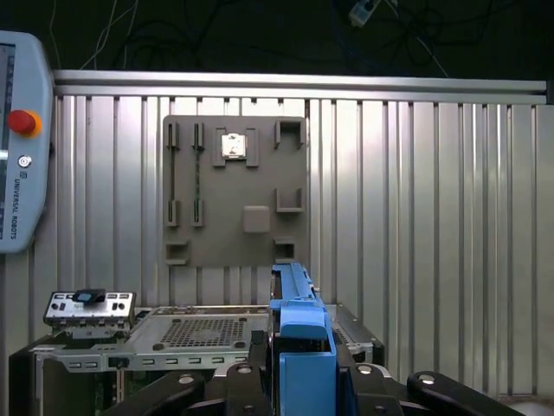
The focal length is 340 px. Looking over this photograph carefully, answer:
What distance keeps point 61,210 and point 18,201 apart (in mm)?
52

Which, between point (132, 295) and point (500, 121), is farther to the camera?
point (500, 121)

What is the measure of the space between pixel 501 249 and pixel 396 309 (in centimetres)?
19.3

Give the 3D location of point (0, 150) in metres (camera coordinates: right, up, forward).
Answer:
(-0.369, 0.083, 0.452)

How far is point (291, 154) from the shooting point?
50.1cm

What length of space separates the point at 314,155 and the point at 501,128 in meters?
0.300

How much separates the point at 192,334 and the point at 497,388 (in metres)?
0.482

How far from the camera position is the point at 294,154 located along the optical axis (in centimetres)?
50.1

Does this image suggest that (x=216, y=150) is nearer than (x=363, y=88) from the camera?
Yes

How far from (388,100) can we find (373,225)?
0.630 feet

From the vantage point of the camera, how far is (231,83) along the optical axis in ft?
1.660

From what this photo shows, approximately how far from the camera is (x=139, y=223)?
49.7 cm

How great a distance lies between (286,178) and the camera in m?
0.499

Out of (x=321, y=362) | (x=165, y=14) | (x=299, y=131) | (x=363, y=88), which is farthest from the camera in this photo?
(x=165, y=14)

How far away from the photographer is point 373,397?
0.095m

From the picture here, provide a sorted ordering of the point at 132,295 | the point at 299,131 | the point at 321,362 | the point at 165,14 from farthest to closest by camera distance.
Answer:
the point at 165,14
the point at 299,131
the point at 132,295
the point at 321,362

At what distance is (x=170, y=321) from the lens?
0.424 m

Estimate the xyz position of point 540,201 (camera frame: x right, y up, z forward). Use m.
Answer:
(0.416, 0.017, 0.534)

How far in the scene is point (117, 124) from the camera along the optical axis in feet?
1.633

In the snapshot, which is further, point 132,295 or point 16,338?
point 16,338

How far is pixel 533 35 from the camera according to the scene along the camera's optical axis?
1.392 meters

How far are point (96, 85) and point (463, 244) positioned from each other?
60.1 centimetres

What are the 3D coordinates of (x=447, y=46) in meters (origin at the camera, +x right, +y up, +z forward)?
(0.693, 0.674, 1.375)
